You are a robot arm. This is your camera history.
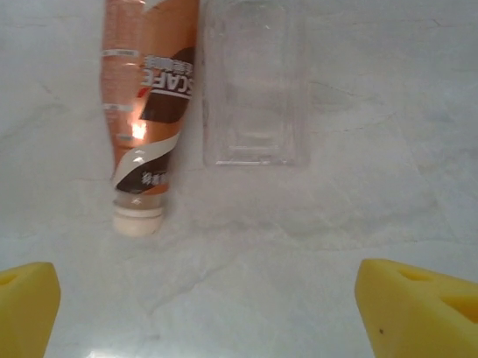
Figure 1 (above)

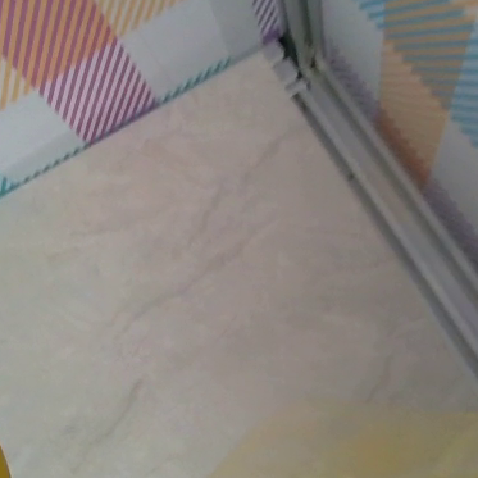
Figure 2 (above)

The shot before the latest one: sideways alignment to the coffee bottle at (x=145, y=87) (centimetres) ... left: 3.3
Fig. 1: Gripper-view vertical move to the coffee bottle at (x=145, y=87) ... up
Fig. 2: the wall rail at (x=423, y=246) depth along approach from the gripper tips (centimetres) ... 33.9
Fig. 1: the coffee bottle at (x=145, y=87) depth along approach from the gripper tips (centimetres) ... 11.9
